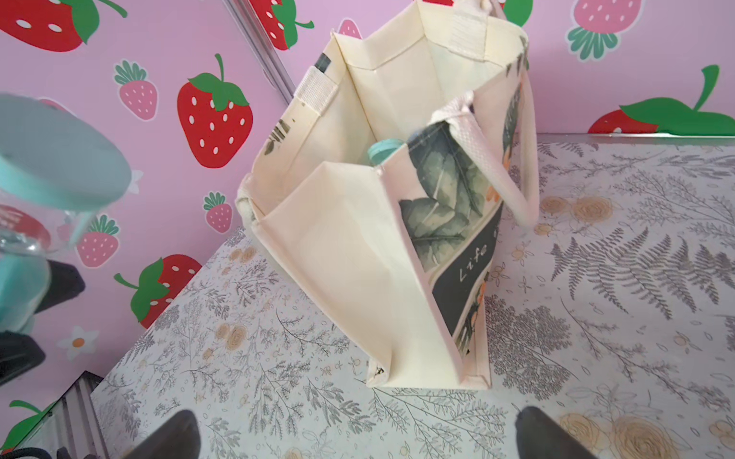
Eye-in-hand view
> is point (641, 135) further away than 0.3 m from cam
yes
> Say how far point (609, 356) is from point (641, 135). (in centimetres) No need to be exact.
I'd say 32 cm.
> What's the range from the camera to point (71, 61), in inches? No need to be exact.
Its depth is about 21 in.
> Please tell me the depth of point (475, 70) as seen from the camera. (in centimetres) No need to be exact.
Roughly 29 cm from the viewpoint.
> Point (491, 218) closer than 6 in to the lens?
no
